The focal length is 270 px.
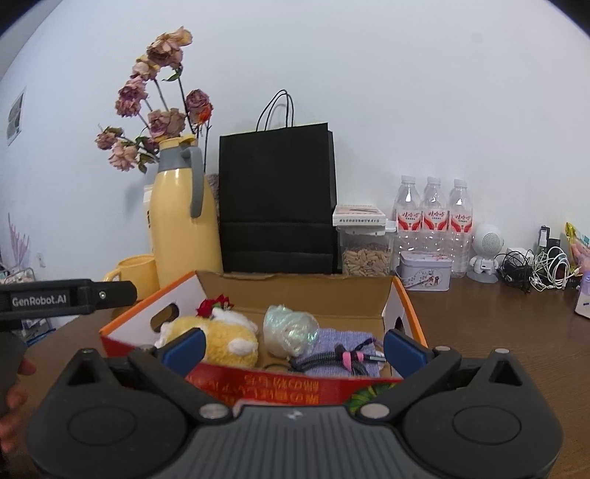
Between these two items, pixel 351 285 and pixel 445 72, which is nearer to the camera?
pixel 351 285

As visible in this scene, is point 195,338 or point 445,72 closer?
point 195,338

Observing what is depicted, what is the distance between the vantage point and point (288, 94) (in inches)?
22.51

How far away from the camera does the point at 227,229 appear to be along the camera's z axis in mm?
588

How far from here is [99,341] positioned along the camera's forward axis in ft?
1.125

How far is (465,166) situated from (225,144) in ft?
1.810

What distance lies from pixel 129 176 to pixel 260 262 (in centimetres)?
57.5

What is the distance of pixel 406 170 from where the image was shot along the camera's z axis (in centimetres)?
56.4

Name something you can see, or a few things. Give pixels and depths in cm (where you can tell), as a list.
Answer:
- yellow plush toy (225,337): 26.4 cm
- cardboard box (295,286): 41.1 cm
- purple cloth (343,339)
- braided cable (332,357)

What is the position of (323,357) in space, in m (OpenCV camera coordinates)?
(0.030, 0.100, 0.286)

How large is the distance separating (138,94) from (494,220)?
857 millimetres

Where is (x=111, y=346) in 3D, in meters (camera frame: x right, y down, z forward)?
(-0.192, 0.084, 0.230)

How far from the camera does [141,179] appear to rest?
74.0 cm

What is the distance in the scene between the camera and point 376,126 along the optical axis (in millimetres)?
551

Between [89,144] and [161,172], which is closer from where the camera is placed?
[161,172]

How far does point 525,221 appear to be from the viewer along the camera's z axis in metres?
0.508

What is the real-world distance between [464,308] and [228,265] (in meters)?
0.493

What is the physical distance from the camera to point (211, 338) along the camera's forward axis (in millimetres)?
259
